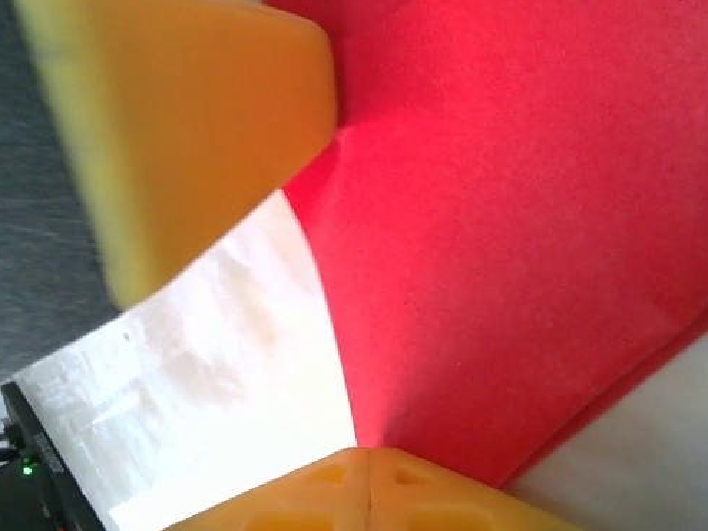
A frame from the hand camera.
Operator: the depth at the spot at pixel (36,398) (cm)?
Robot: 38.6 cm
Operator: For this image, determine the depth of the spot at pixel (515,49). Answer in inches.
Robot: 2.4 in
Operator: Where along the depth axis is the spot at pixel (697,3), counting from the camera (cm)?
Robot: 4.6 cm
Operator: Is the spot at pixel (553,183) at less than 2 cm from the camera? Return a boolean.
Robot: False
